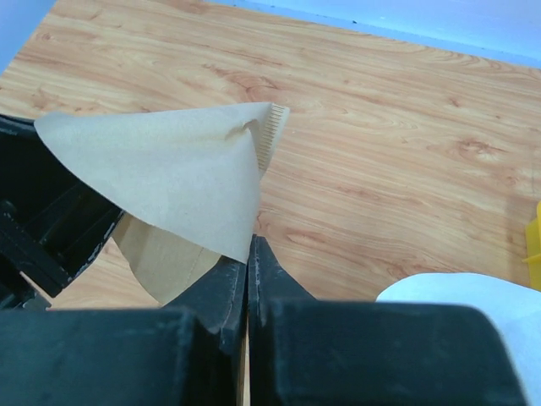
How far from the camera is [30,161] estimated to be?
0.126m

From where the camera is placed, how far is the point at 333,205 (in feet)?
1.534

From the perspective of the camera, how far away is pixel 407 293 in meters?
0.201

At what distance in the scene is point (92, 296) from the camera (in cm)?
44.1

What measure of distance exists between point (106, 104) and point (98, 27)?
171mm

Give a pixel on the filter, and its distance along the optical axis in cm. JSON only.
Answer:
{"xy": [172, 173], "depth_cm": 12.6}

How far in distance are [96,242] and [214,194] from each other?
2.56 inches

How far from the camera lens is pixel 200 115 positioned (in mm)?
143

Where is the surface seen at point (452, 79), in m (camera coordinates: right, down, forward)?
(0.257, -0.174, 0.526)

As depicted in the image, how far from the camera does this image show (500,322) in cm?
19.1

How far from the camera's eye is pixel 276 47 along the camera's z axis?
567 millimetres

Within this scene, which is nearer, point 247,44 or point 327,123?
point 327,123

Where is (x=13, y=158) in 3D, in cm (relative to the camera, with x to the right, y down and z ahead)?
(-9.0, -1.6, 12.0)

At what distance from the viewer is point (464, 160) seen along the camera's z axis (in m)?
0.480

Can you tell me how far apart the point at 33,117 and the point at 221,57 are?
0.312m

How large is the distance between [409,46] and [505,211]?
27.5 cm

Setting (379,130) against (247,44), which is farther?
(247,44)

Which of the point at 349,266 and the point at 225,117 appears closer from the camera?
the point at 225,117
